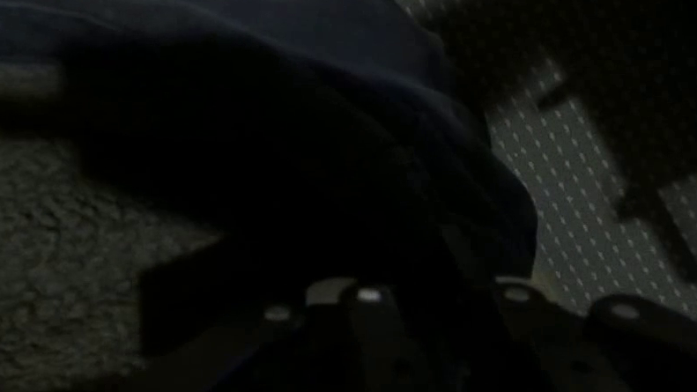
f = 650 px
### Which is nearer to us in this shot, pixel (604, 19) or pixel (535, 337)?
Pixel (535, 337)

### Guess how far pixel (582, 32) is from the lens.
1.084 m

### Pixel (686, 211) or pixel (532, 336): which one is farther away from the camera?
Pixel (686, 211)

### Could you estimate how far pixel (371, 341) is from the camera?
0.105 m

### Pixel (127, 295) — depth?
0.184 m

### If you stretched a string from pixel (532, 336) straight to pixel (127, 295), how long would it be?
0.120 m

